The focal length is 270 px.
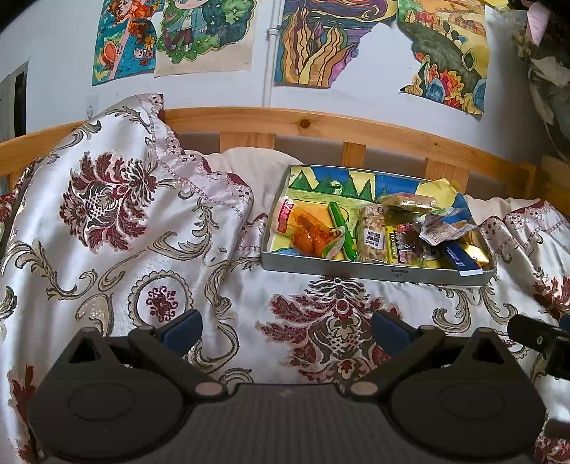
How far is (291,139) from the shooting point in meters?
0.505

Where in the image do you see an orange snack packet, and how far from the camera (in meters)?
[306,236], 0.360 meters

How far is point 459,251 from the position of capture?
330 millimetres

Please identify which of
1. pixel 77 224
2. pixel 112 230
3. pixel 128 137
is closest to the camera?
pixel 77 224

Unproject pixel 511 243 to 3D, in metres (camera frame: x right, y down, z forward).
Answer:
(0.365, -0.007, 0.315)

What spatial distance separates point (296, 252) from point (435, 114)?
1.541 ft

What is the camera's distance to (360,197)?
1.561 ft

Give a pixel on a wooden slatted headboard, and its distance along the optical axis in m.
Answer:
[321, 125], 0.479 m

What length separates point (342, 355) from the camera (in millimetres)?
230

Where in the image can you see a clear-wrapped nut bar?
[372, 234]

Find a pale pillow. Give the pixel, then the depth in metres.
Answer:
[260,168], 0.476 metres

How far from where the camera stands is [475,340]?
72mm

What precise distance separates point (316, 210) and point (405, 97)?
0.351 metres

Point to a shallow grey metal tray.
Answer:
[374,273]

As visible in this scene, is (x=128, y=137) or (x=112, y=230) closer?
(x=112, y=230)

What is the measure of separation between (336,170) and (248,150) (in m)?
0.176

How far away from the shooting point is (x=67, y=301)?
0.194 meters

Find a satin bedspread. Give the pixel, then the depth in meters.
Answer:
[118,228], 0.294 meters

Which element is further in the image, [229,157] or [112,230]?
[229,157]

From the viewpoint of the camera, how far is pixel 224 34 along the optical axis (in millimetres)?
445

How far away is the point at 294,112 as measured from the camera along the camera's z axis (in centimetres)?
47.4

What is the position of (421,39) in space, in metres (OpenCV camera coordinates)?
(0.305, -0.475, 0.402)

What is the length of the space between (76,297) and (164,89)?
545mm
